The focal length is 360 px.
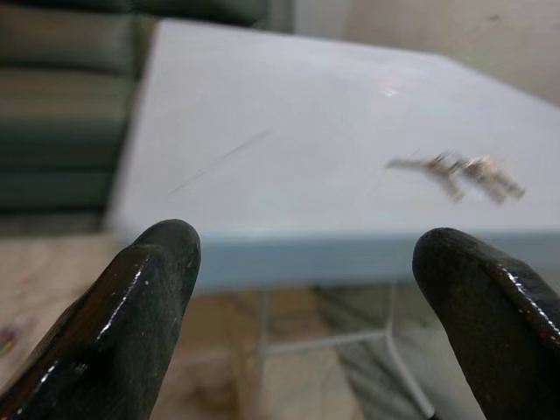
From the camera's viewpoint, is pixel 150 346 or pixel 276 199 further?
pixel 276 199

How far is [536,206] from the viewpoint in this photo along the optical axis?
302mm

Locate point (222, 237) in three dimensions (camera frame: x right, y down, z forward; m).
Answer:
(-0.035, 0.016, 0.204)

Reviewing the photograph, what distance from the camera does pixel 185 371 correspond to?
0.879 m

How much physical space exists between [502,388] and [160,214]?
0.188 meters

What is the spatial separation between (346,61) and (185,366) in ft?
2.663

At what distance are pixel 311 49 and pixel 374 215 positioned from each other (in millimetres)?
638

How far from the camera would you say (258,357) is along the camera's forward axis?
80.6cm

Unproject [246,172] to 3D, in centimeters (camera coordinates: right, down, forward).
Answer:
(-2.9, -2.7, 27.1)

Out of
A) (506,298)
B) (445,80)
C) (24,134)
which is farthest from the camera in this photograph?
(24,134)

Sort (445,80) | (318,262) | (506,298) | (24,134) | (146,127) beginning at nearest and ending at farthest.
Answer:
(506,298)
(318,262)
(146,127)
(445,80)
(24,134)

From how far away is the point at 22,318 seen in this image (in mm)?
912

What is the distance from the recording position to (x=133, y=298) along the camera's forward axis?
0.063 meters

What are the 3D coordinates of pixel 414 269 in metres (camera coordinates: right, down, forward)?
(0.038, 0.018, 0.104)

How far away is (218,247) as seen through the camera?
20.3 centimetres

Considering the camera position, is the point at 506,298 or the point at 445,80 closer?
the point at 506,298

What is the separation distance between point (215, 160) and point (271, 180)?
4.9 cm

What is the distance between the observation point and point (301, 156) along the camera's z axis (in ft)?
1.024

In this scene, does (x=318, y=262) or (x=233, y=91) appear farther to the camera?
(x=233, y=91)

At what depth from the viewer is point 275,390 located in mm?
876

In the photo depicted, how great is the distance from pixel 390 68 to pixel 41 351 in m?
0.795

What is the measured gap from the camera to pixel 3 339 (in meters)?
0.858

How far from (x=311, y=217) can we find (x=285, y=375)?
0.797m
